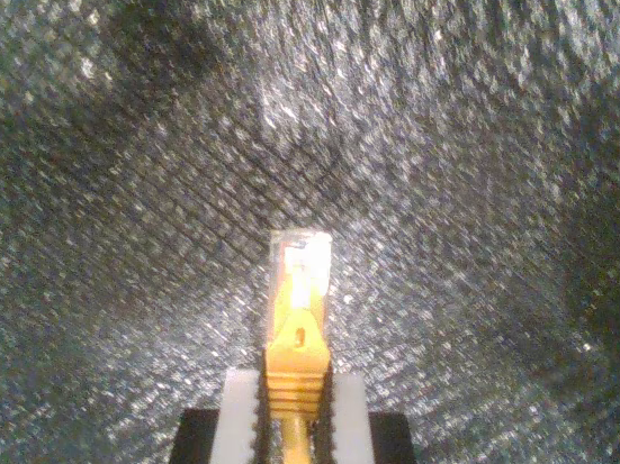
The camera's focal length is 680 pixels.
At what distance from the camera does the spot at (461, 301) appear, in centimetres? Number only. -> 32.6
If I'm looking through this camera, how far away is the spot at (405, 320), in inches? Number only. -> 12.8
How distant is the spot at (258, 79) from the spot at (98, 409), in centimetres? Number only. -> 16.8
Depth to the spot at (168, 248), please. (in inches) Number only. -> 12.2
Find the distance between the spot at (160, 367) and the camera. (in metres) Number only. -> 0.317
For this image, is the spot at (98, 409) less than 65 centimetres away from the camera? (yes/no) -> yes
